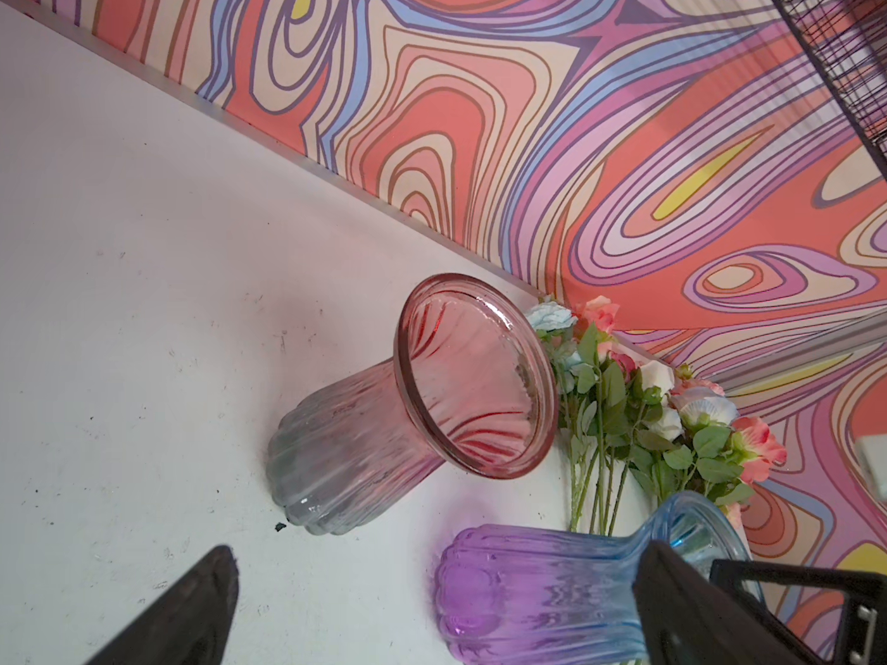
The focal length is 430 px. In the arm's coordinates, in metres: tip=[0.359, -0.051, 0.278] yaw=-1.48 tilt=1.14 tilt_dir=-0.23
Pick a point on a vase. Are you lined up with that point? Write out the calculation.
Vase: at (377, 432)
Where the gripper would land if lowered straight down: (198, 609)
Error right in the image ≈ 0.043 m
Error up in the image ≈ 0.072 m
Image right, in the arm's axes = (cos(yaw), sin(yaw)) = (cos(-1.48), sin(-1.48)) = (0.091, -0.996)
Image up, in the arm's axes = (-sin(yaw), cos(yaw)) = (0.996, 0.091)
Move = error right × image right + error up × image up = 0.043 × (0.091, -0.996) + 0.072 × (0.996, 0.091) = (0.076, -0.036) m
Target = tip + move = (0.359, -0.051) + (0.076, -0.036) = (0.435, -0.087) m
Distance to move = √(0.076² + (-0.036)²) = 0.084 m
Lined up (within 0.02 m)? 0.084 ≥ 0.02, so no
